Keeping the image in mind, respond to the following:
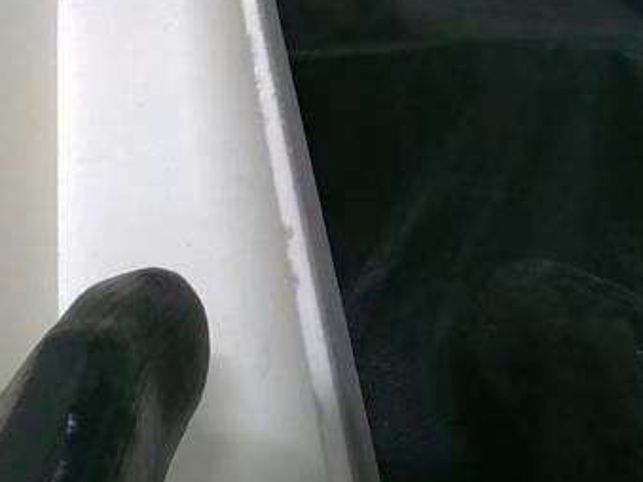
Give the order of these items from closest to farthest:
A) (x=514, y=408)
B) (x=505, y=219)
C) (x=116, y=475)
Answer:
(x=116, y=475)
(x=514, y=408)
(x=505, y=219)

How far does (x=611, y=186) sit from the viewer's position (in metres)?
0.124

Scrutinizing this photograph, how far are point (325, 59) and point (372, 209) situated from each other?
37 millimetres

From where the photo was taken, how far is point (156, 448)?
3.10 inches

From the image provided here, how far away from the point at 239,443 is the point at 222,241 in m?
0.039

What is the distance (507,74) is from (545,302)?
2.46 inches

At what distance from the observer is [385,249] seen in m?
0.124

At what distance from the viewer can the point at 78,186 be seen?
0.153 meters

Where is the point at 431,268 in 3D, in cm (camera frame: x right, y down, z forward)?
(1.7, 0.4, 12.1)

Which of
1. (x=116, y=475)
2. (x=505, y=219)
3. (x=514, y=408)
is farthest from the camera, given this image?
(x=505, y=219)

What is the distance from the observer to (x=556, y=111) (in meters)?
0.134

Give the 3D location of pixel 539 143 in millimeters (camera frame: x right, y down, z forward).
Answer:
(36, -16, 130)

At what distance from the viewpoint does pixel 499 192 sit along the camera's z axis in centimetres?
12.7

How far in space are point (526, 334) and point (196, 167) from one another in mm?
78

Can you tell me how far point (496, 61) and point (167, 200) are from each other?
6.5 cm

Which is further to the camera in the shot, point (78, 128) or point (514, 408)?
point (78, 128)

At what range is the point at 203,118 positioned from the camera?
15.1 cm

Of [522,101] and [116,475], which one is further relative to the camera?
[522,101]

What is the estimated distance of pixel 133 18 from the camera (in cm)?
17.1

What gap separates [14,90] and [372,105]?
2.97 inches

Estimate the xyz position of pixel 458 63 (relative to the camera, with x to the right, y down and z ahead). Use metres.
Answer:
(0.025, -0.032, 0.142)

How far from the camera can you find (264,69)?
14.2cm

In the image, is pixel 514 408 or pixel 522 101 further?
pixel 522 101
